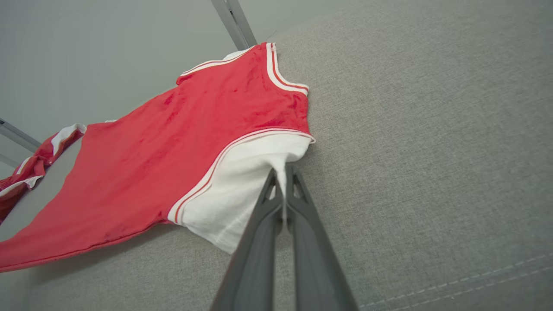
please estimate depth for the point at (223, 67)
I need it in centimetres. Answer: roughly 34.8 cm
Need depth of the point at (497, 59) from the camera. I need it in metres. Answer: roughly 0.184 m
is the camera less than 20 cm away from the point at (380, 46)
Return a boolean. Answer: false
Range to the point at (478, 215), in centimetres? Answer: roughly 13.0 cm
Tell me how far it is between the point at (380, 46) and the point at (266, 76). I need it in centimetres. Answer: roughly 14.4 cm
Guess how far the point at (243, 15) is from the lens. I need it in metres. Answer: roughly 0.612 m
